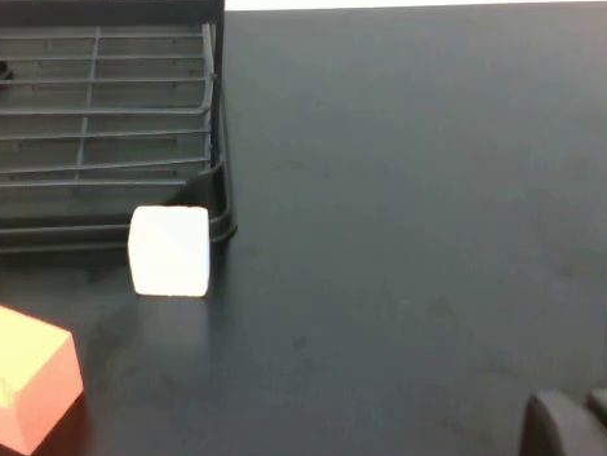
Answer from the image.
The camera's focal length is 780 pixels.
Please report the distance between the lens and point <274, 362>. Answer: about 35.2cm
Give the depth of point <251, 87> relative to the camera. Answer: about 52.8cm
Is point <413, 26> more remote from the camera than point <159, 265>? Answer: yep
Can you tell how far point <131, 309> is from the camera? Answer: about 37.1cm
